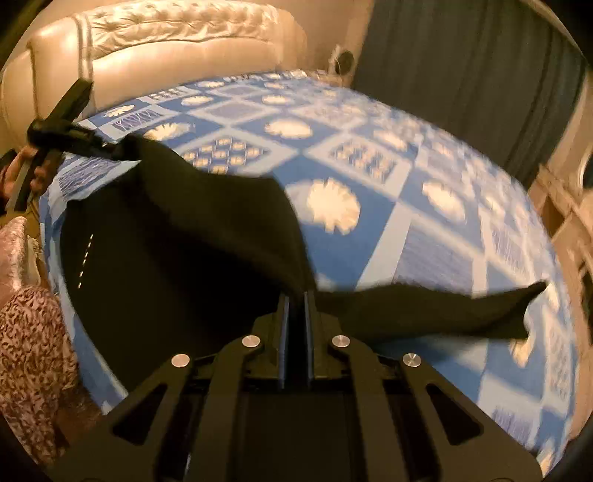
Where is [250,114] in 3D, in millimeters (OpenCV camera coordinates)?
(-144, -389, 623)

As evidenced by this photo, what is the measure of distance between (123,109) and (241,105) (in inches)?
20.28

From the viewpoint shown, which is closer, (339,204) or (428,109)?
(339,204)

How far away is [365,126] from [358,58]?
234.6cm

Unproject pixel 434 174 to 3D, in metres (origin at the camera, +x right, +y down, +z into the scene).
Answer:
(0.403, -0.194, 0.563)

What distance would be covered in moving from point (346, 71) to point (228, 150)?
2.567 metres

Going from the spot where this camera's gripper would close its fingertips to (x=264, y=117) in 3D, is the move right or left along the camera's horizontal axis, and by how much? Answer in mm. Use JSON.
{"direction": "left", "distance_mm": 98}

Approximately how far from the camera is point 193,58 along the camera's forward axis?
803 millimetres

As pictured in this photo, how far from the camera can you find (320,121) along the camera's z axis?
660mm

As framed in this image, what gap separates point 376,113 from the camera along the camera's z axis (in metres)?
0.948

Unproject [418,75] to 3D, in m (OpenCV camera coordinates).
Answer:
(1.382, -1.875, 1.820)

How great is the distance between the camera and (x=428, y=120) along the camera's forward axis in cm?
207.4

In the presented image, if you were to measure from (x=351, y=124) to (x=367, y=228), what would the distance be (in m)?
0.537

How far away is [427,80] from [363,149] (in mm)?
2382

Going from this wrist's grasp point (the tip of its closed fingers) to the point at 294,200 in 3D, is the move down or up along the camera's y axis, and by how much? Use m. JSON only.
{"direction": "up", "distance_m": 0.099}

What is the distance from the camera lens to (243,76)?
1.084 metres

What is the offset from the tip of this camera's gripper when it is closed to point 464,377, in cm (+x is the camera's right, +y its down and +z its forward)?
(20.7, 13.4, 5.7)

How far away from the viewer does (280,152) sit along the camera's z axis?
46.2 cm

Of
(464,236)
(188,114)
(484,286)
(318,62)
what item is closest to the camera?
(484,286)

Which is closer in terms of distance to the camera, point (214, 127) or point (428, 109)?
point (214, 127)

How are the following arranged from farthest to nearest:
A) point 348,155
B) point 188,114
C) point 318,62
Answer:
point 318,62, point 188,114, point 348,155

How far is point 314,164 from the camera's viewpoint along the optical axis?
17.79 inches

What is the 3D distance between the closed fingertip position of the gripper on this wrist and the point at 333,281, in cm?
14.2

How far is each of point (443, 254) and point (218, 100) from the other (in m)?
0.866

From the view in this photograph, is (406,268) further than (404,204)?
No

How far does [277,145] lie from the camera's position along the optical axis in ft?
1.597

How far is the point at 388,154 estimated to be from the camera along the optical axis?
1.892 ft
